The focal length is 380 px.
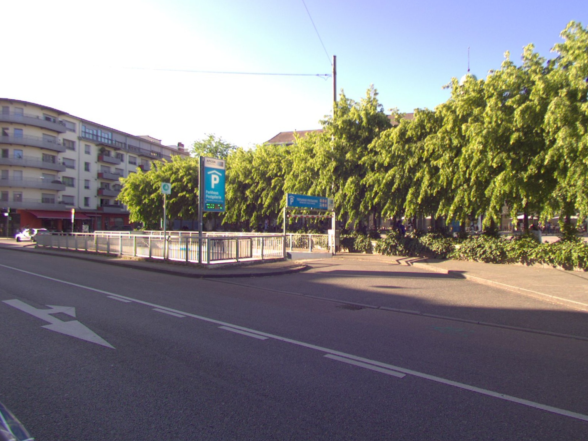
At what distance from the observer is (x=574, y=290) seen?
342 inches

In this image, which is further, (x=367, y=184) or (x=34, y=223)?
(x=34, y=223)

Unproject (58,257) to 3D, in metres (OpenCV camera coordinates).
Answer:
(-12.55, 1.94, 20.44)

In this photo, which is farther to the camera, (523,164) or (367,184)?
(367,184)

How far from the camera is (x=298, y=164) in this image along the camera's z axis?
24.1 m

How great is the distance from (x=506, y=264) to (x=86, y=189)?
64822 mm

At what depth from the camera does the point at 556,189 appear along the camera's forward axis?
39.5ft

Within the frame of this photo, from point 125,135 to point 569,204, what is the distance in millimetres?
71861

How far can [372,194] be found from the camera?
17.6m

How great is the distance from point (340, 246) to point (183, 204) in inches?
686

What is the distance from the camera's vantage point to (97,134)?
6458 cm

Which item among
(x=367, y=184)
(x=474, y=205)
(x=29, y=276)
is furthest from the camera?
(x=367, y=184)

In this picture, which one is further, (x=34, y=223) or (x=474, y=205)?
(x=34, y=223)

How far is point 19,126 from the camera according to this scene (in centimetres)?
5259

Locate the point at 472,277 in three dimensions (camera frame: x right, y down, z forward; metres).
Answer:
(5.18, 1.61, 10.97)

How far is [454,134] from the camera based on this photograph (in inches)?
591

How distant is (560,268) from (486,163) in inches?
164

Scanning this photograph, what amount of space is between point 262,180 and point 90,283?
17.3m

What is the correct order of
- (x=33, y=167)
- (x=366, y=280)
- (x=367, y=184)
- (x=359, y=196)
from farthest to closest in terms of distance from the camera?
(x=33, y=167) → (x=359, y=196) → (x=367, y=184) → (x=366, y=280)

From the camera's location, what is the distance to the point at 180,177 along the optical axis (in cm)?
3318

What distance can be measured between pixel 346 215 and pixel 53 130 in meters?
52.4

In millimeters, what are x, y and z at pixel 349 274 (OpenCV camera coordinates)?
(1820, 1727, 12436)

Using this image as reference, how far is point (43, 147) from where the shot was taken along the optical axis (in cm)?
5378
